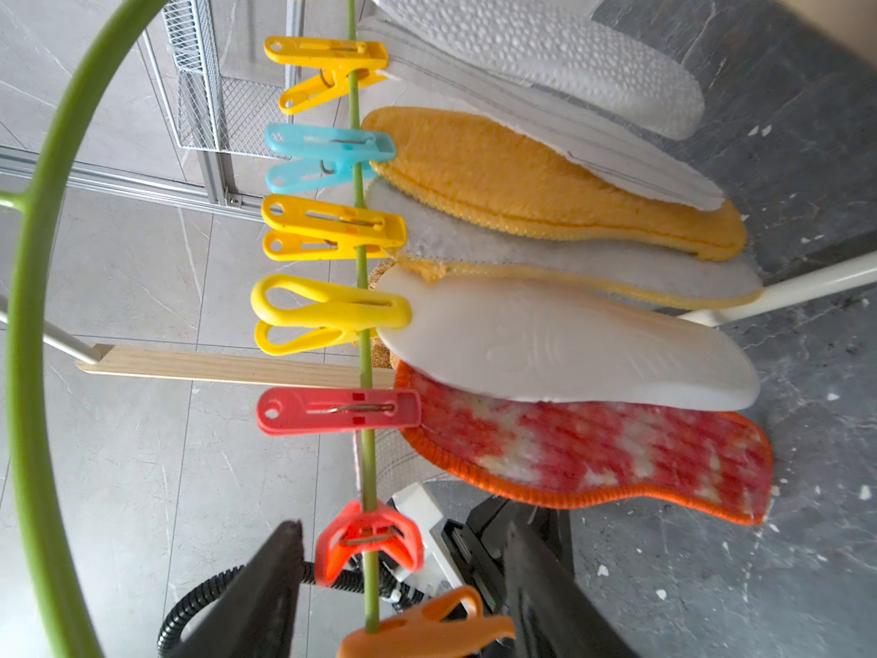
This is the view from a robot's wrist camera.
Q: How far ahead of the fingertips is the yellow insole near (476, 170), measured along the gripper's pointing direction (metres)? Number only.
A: 0.127
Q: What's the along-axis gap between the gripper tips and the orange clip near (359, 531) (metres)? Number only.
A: 0.014
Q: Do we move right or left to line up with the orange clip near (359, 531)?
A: left
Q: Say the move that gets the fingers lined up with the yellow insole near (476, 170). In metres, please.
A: right: 0.031; up: 0.073
